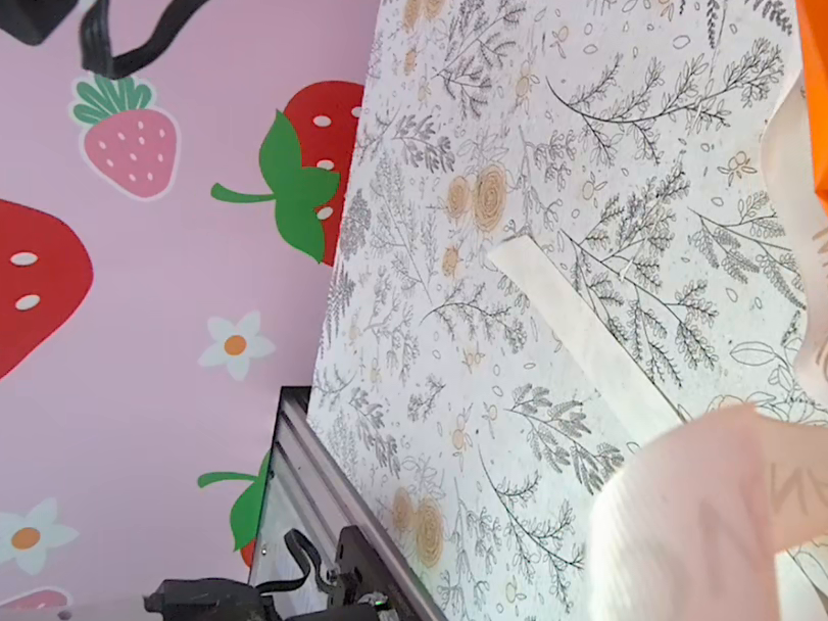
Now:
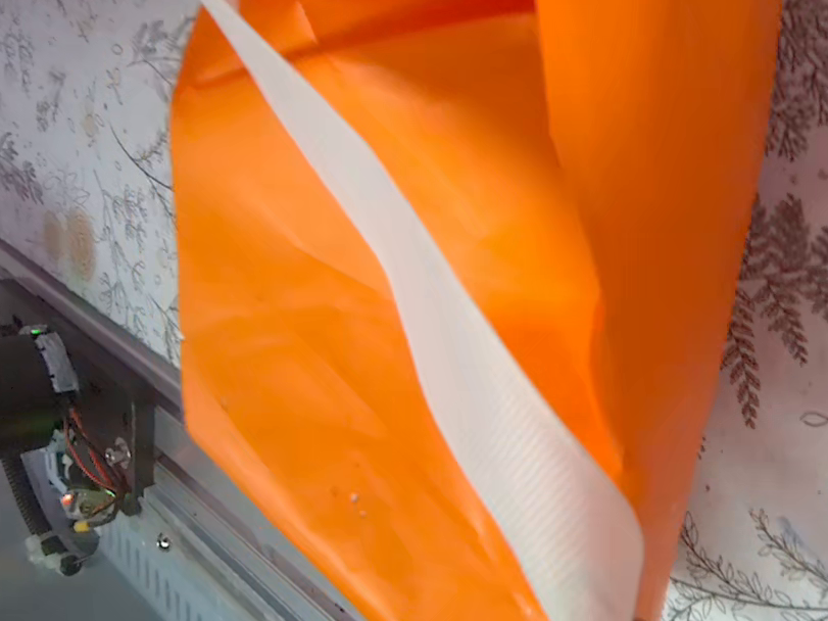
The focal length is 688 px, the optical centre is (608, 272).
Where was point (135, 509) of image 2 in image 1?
out of view
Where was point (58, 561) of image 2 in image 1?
out of view
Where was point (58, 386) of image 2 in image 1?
out of view
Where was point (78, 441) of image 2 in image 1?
out of view
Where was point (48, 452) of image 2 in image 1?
out of view
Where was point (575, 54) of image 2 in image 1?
out of view
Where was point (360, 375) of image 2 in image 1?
out of view
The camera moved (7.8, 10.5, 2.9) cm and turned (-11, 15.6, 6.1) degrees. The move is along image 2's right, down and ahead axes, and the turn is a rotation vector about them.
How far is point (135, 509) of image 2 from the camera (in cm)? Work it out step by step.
Match in image 1: out of view, so can't triangulate
Estimated depth ≈ 35.8 cm
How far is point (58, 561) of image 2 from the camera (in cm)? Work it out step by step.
Match in image 1: out of view, so can't triangulate
Estimated depth ≈ 40.9 cm
